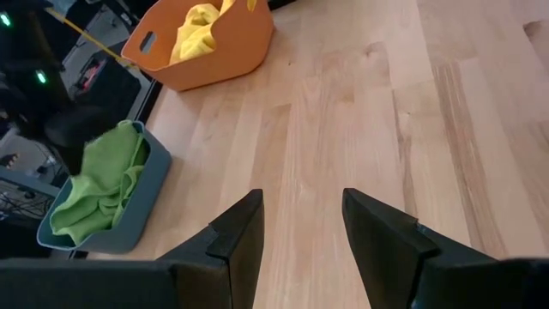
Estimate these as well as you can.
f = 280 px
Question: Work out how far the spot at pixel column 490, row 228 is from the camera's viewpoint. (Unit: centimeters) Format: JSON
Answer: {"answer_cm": 22.7}

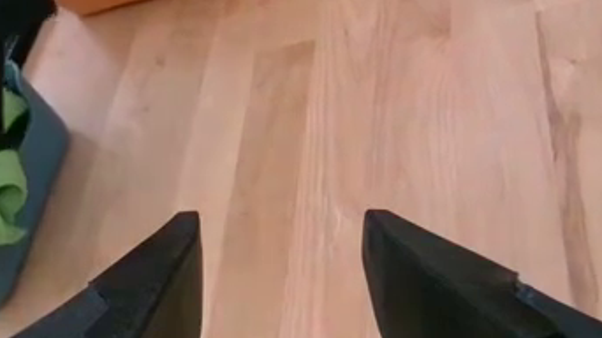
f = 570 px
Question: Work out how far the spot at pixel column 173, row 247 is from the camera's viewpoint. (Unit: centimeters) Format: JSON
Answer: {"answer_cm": 8.7}

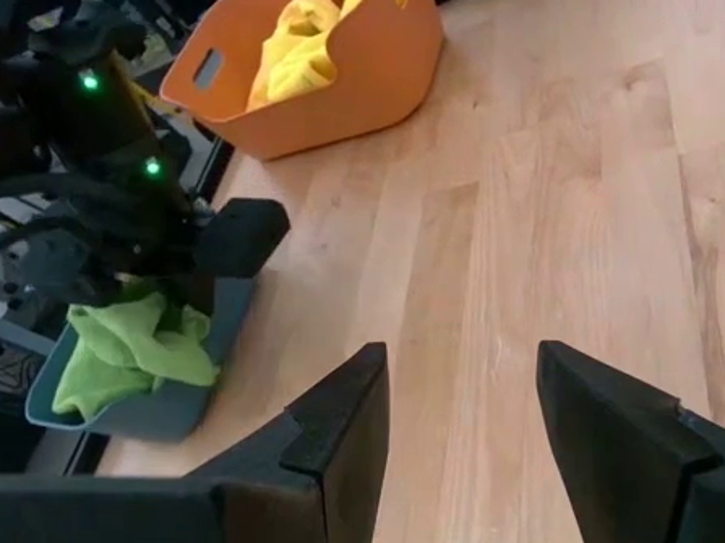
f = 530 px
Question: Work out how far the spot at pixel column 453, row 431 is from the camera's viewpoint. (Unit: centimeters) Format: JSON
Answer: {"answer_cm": 30.5}

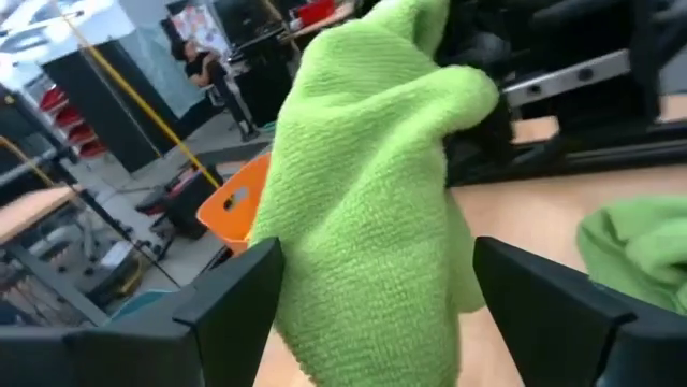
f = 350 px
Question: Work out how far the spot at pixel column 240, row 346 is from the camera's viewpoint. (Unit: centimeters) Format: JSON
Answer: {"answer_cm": 7.7}

